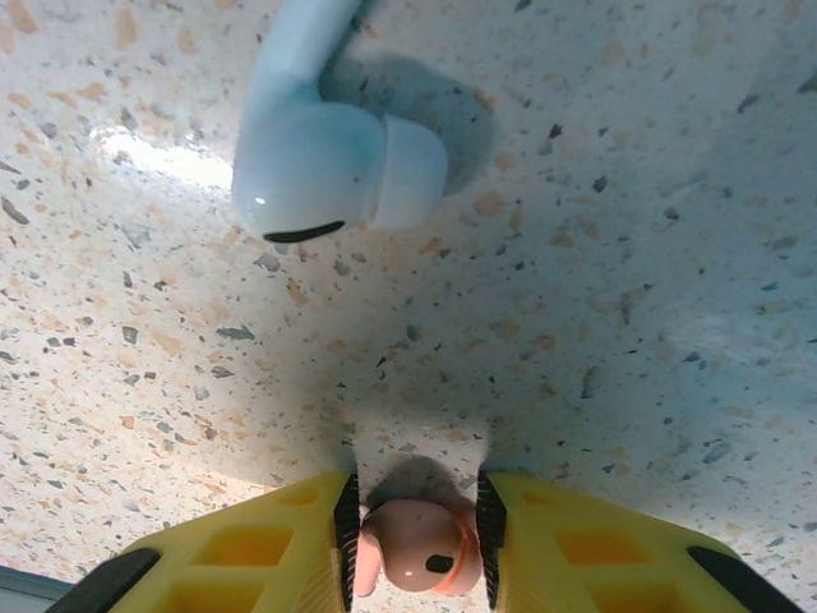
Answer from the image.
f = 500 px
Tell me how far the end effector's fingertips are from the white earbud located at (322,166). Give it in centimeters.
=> It's 6.7 centimeters.
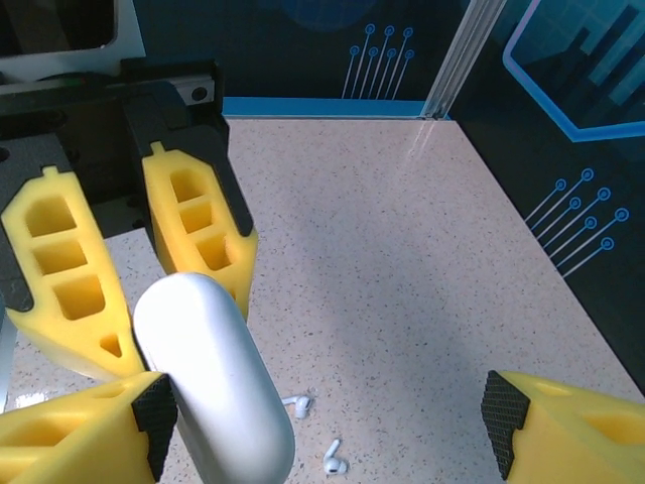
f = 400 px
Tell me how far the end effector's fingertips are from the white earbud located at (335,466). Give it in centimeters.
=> It's 32.6 centimeters.
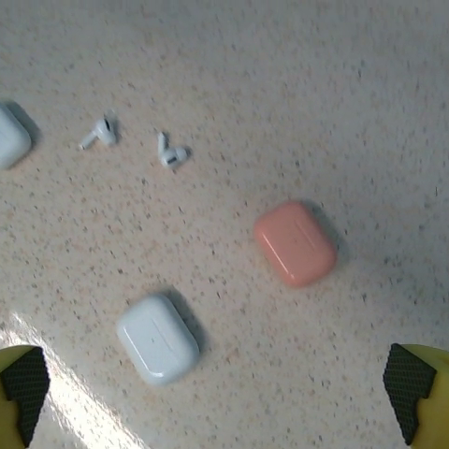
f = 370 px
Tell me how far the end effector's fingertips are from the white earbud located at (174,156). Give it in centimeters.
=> It's 21.8 centimeters.
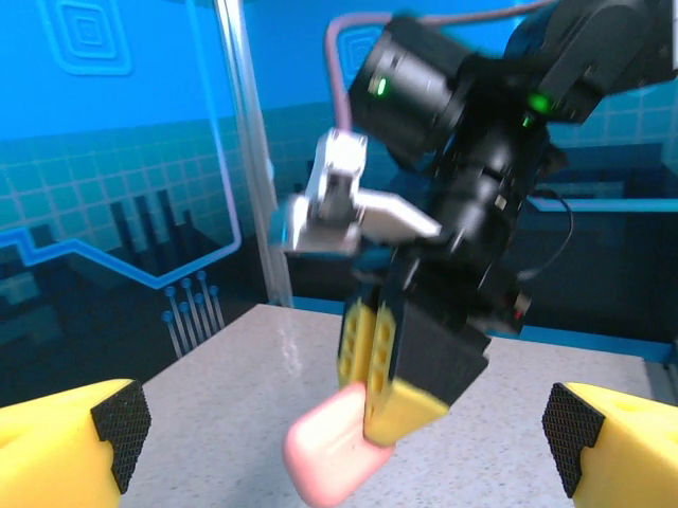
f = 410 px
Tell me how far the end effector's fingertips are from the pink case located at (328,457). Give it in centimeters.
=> It's 11.7 centimeters.
